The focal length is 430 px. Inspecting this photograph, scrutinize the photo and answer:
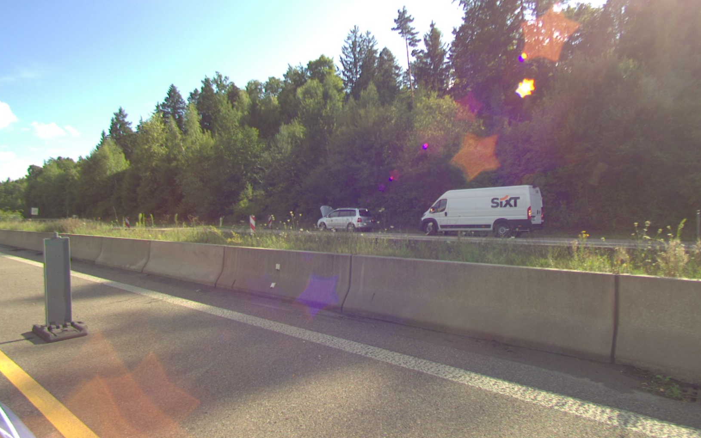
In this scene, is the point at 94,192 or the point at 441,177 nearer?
the point at 441,177

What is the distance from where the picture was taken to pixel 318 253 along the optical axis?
6976mm

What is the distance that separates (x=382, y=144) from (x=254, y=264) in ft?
78.6

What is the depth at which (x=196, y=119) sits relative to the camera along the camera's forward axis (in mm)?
54035

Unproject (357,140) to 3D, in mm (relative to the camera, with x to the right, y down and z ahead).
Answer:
(550, -5997, 33753)

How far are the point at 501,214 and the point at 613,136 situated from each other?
7689 millimetres

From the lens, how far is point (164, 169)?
54513 mm

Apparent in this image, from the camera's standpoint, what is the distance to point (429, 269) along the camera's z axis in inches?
221

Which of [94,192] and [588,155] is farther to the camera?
[94,192]

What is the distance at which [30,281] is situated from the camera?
9.93 metres

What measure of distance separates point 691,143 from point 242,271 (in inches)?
956

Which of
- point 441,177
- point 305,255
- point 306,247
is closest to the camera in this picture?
point 305,255

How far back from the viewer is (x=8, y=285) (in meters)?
9.38

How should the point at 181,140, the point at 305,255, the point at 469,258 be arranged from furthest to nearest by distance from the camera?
the point at 181,140 → the point at 305,255 → the point at 469,258

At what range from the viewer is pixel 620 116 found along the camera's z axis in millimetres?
22095

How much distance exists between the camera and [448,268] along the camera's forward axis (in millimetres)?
5433

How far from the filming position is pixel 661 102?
2228cm

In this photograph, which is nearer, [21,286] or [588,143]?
[21,286]

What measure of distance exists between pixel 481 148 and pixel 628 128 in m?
8.01

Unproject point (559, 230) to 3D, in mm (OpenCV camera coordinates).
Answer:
(11871, 623, 24476)

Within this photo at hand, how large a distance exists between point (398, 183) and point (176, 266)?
23.4 m

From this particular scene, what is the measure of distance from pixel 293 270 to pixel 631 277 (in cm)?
488

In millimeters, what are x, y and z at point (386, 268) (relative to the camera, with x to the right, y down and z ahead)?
(512, 682, 6094)
